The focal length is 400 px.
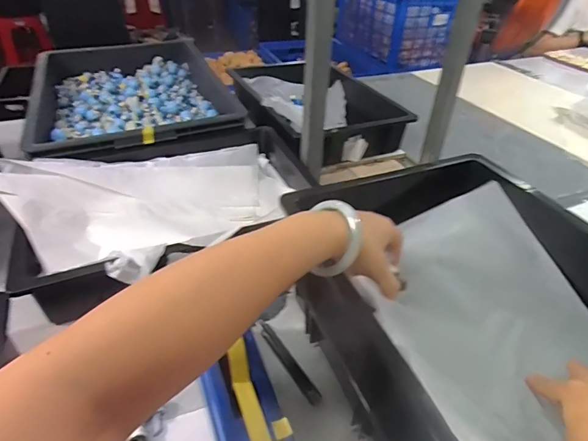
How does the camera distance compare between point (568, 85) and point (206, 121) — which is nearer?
point (206, 121)

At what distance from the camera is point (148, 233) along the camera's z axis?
64.4 cm

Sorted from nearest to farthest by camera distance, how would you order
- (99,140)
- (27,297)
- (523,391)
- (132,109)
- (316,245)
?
(316,245), (523,391), (27,297), (99,140), (132,109)

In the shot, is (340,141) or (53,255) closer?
(53,255)

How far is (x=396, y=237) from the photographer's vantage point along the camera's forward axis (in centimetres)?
40.3

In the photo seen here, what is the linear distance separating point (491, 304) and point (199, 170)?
0.533 metres

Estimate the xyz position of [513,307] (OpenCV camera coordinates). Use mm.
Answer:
(247, 98, 447)

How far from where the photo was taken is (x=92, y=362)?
194 millimetres

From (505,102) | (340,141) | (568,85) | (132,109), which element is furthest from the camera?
(568,85)

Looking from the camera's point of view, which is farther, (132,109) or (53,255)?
(132,109)

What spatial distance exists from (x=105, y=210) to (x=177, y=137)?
0.196 m

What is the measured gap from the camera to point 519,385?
0.377 meters

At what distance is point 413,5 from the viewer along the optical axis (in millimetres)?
2204

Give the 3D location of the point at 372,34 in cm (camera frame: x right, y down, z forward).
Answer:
(47.7, -112.6, 240.0)

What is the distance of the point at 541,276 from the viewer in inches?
18.20

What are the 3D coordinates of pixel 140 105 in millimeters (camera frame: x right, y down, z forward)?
(-367, -275, 949)

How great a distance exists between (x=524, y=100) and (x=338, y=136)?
74.0 cm

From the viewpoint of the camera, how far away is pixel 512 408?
0.359m

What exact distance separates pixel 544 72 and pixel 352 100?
2.876 ft

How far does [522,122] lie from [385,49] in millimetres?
1416

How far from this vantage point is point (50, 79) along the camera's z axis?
36.17 inches

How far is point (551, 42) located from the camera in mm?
1766

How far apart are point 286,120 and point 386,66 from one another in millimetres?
1701
